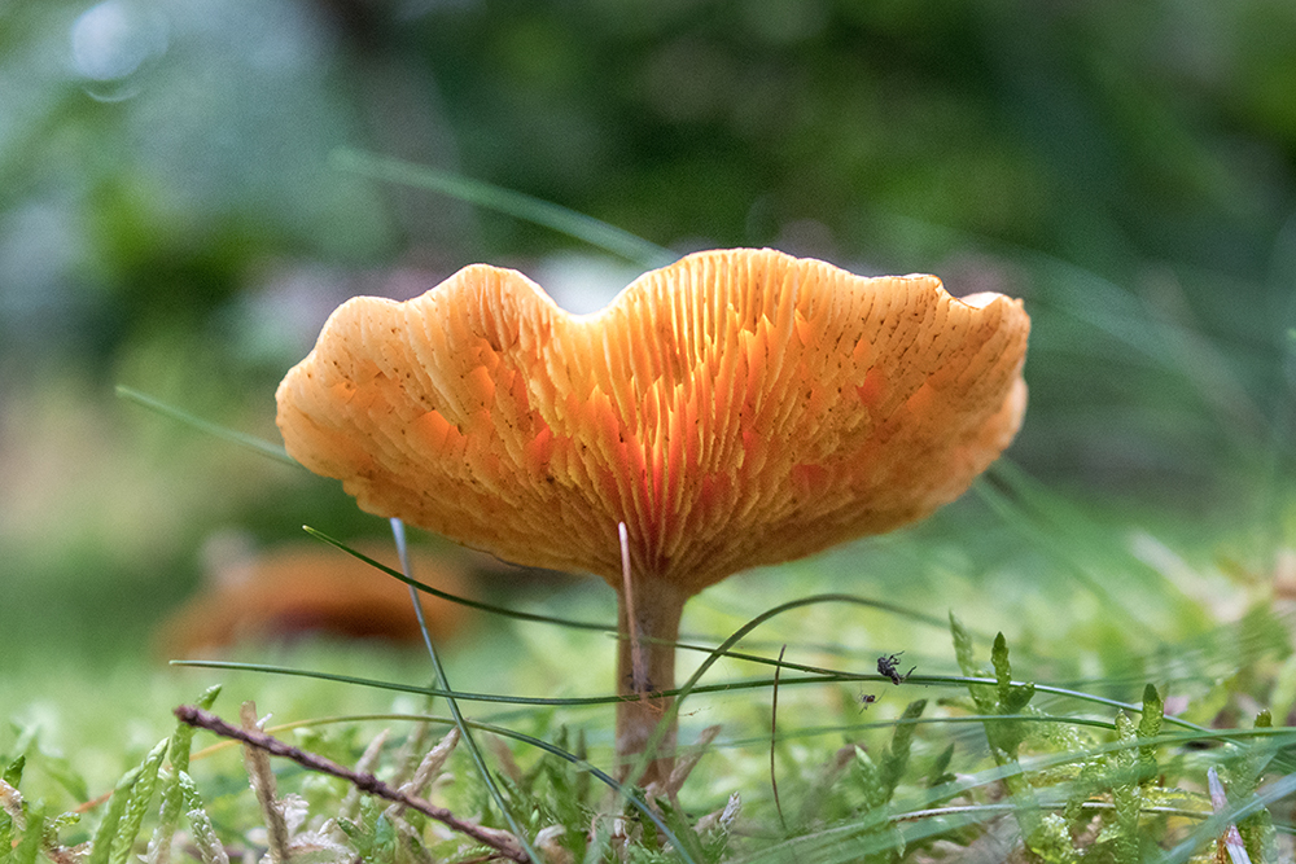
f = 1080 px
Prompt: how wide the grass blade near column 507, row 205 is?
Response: Just about 0.1 inches.

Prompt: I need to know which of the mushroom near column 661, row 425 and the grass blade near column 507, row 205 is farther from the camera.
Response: The grass blade sits farther back.

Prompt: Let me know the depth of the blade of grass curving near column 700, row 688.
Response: 3.1 inches from the camera.

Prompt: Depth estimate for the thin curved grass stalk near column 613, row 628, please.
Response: That's 3.6 inches.

